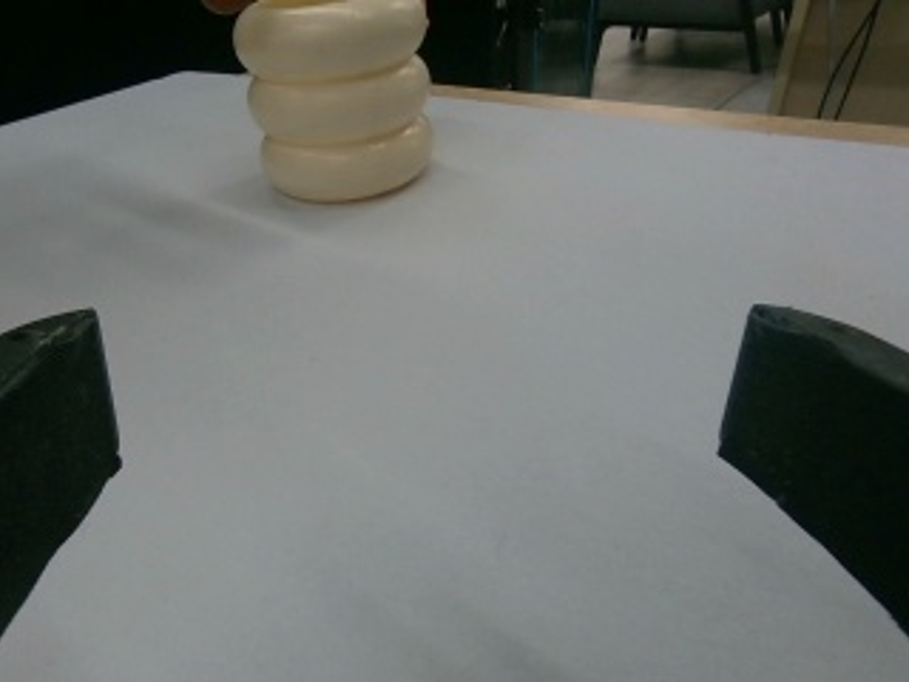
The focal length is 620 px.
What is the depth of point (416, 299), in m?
0.26
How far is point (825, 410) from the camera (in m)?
0.07
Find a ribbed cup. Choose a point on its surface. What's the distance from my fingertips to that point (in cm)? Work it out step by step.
Where the fingertips would meet: at (422, 376), depth ≈ 11.2 cm
Ribbed cup: at (339, 100), depth ≈ 31.2 cm
Ahead = object depth - fingertip depth = 31.2 - 11.2 = 20.0 cm
Right of the fingertips ≈ -2.6 cm
Down from the fingertips ≈ -12.8 cm
Straight-line distance = √(ahead² + right² + down²) = √(20.0² + (-2.6)² + (-12.8)²) = 23.9 cm
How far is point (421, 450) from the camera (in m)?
0.19
